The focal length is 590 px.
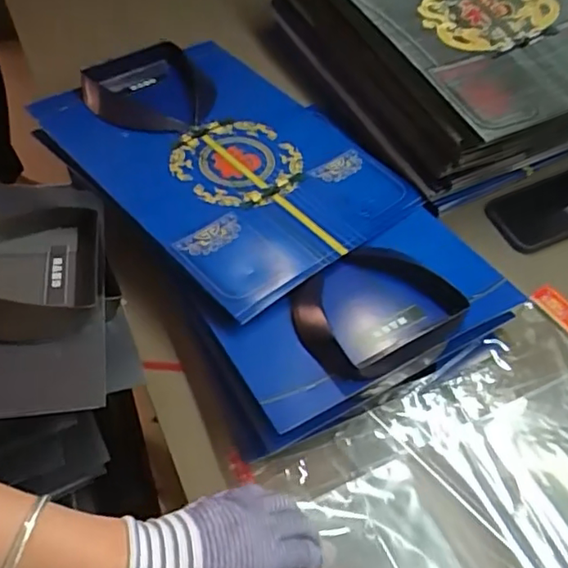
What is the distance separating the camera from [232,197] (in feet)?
2.141

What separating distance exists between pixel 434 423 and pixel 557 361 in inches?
5.92

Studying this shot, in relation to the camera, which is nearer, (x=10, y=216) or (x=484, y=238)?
(x=10, y=216)

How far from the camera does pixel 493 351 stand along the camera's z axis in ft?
1.987

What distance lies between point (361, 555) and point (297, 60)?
70.5 cm

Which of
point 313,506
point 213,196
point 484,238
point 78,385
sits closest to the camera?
point 78,385

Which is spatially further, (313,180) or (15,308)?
(313,180)

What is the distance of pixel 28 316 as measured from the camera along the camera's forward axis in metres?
0.481

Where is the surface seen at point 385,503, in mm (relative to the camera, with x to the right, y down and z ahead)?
(89, 194, 526)

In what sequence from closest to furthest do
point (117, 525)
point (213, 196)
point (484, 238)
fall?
point (117, 525), point (213, 196), point (484, 238)

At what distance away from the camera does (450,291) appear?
570 mm

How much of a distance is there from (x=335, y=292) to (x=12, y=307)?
0.289 meters

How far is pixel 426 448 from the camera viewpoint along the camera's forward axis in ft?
1.795

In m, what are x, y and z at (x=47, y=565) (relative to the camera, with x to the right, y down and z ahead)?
(-0.140, 0.167, 0.353)

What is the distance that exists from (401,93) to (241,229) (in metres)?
0.264

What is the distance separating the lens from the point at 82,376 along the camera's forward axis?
462 millimetres

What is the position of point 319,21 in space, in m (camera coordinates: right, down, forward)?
(0.048, -0.352, 0.798)

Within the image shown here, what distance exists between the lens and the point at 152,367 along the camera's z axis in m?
0.594

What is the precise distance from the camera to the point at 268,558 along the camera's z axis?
1.290 feet

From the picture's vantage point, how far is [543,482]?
1.763 feet

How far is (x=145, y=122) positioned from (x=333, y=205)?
0.841ft

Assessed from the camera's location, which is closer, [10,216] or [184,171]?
[10,216]

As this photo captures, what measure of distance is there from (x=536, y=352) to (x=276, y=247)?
289 millimetres
